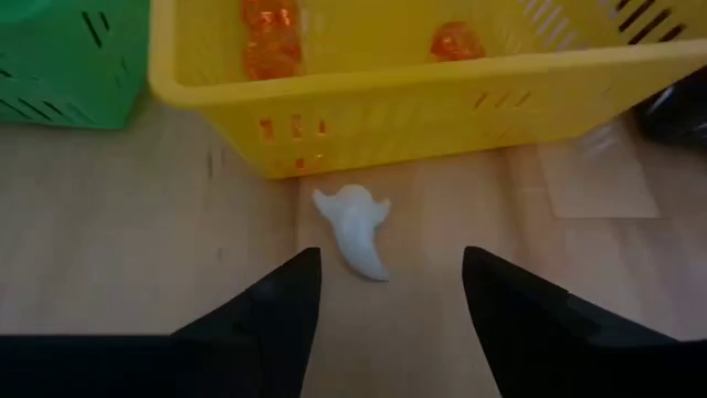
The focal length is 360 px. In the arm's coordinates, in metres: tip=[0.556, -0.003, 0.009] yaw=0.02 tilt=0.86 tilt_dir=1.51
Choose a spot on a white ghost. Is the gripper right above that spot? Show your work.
White ghost: pixel (355, 213)
Spot straight below the gripper: (386, 269)
Error right in the image ≈ -0.012 m
Error up in the image ≈ 0.013 m
Image right, in the arm's axes = (cos(yaw), sin(yaw)) = (cos(0.02), sin(0.02)) = (1.000, 0.020)
Image up, in the arm's axes = (-sin(yaw), cos(yaw)) = (-0.020, 1.000)
Move = error right × image right + error up × image up = -0.012 × (1.000, 0.020) + 0.013 × (-0.020, 1.000) = (-0.012, 0.013) m
Goal = tip + move = (0.556, -0.003) + (-0.012, 0.013) = (0.544, 0.010) m
Length of the move = √((-0.012)² + 0.013²) = 0.018 m
Lined up (within 0.02 m)? 0.018 < 0.02, so yes
